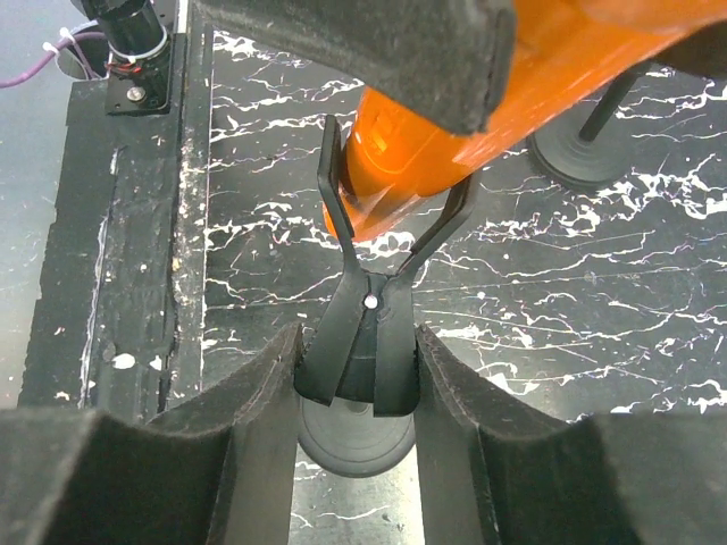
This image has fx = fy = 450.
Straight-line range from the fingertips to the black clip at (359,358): 0.026 meters.
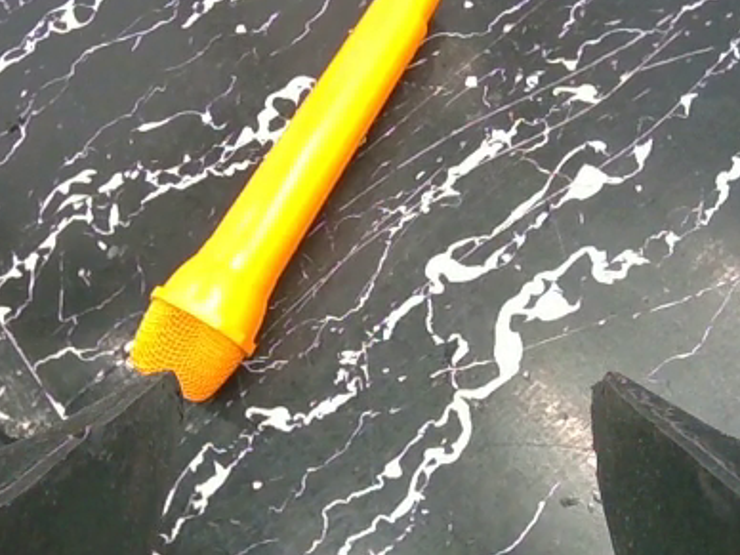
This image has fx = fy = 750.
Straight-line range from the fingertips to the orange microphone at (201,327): 0.172 meters.
